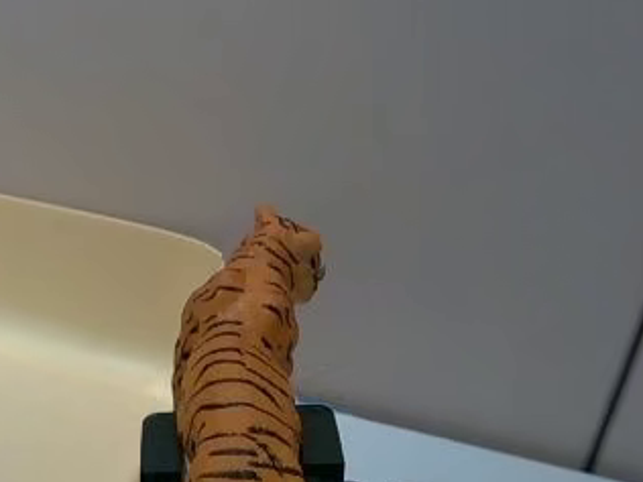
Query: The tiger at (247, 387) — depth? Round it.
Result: 16 cm
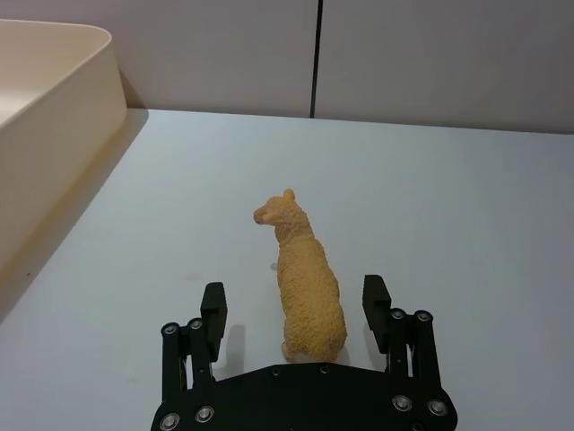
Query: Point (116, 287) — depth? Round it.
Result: 22 cm
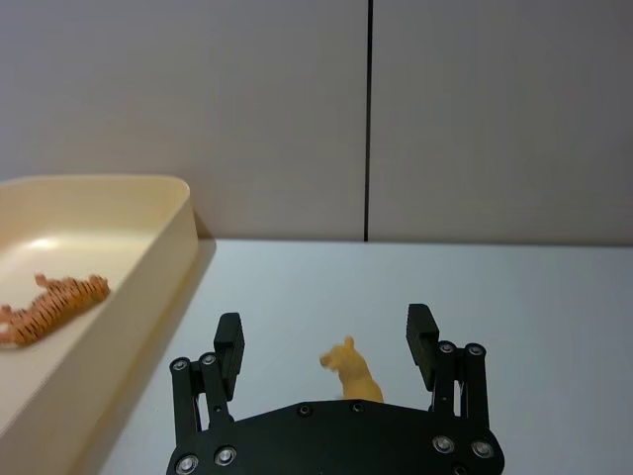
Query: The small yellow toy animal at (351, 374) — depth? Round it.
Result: 24 cm
